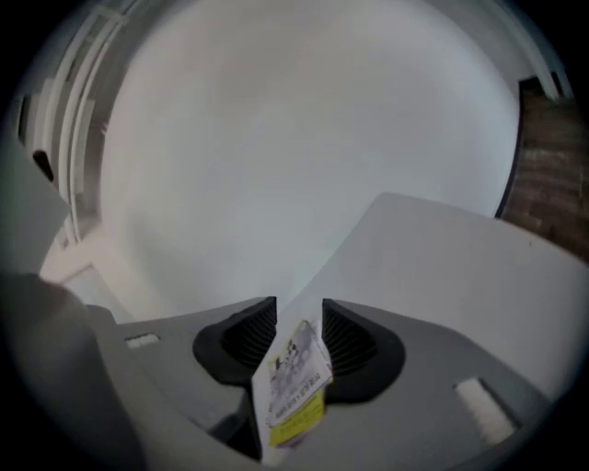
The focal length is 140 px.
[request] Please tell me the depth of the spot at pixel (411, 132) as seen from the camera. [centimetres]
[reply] About 24.6 cm.
